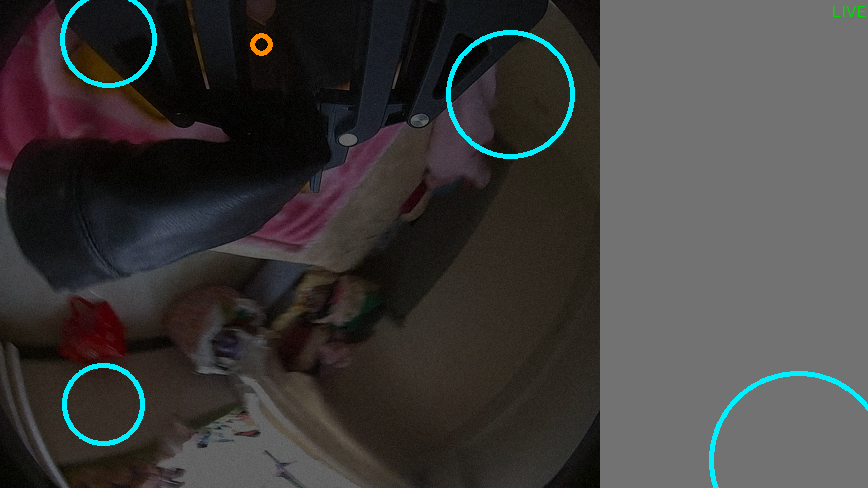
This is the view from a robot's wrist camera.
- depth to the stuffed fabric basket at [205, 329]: 1.09 meters
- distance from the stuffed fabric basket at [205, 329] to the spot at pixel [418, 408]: 2.19 meters
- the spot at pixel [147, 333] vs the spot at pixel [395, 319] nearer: the spot at pixel [147, 333]
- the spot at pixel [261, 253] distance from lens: 0.62 meters
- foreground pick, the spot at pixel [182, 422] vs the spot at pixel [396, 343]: the spot at pixel [182, 422]
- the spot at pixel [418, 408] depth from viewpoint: 1.68 meters
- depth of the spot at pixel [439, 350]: 1.74 meters
